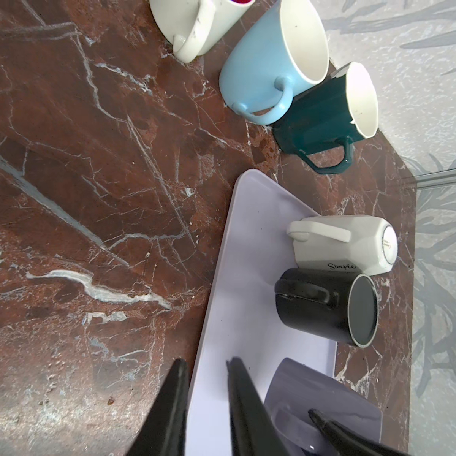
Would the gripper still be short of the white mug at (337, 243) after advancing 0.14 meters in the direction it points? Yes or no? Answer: Yes.
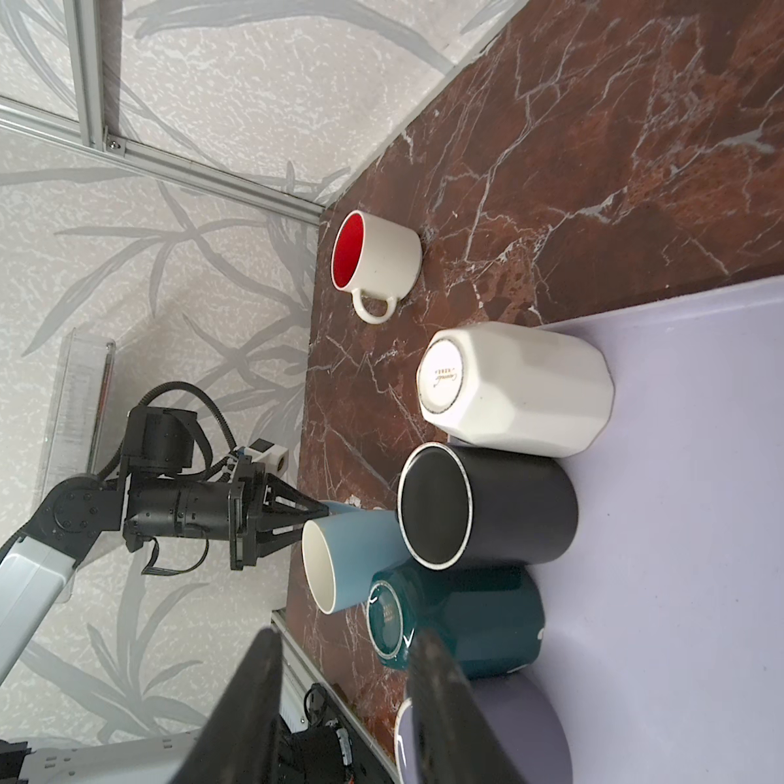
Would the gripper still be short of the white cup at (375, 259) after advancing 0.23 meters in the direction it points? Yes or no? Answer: Yes.
